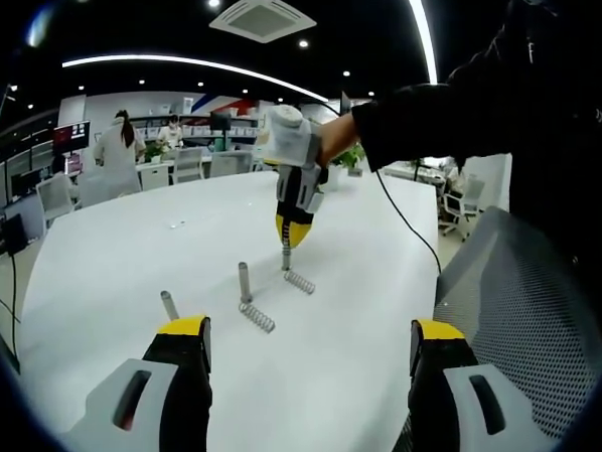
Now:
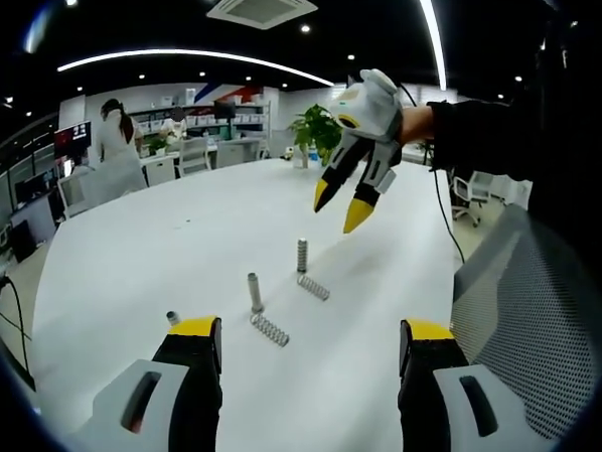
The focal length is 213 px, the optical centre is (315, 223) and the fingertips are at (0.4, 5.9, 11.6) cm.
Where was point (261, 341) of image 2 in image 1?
[249, 327]
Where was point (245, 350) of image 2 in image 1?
[233, 335]
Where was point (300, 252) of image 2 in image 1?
[285, 254]
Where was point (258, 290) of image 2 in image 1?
[247, 280]
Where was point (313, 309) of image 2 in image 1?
[299, 301]
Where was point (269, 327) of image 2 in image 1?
[256, 314]
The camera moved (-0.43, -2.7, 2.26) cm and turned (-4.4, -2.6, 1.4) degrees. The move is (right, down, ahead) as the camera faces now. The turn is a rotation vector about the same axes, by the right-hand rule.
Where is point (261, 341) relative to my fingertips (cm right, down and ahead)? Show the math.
In image 1: (249, 327)
Lens distortion: too large to triangulate
Depth by eye ≈ 20.8 cm
Right of the camera ≈ -6.0 cm
Down from the camera ≈ 13.3 cm
Offset = (right, down, depth) − fingertips = (-6.0, 13.3, 20.8) − (0.4, 5.9, 11.6) = (-6.4, 7.4, 9.2) cm
Between the fingers? no
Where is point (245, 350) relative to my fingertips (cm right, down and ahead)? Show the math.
In image 1: (233, 335)
Lens distortion: too large to triangulate
Depth by eye ≈ 19.4 cm
Right of the camera ≈ -7.7 cm
Down from the camera ≈ 13.9 cm
Offset = (right, down, depth) − fingertips = (-7.7, 13.9, 19.4) − (0.4, 5.9, 11.6) = (-8.1, 8.0, 7.8) cm
Between the fingers? no
